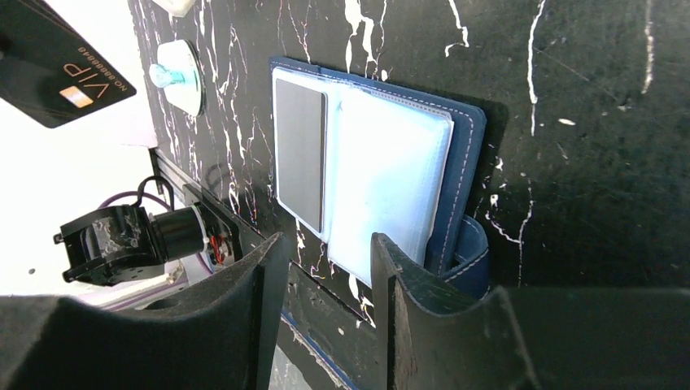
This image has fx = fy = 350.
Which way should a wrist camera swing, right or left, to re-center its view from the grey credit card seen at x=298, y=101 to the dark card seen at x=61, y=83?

left

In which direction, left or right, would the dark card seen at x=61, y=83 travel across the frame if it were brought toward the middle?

right

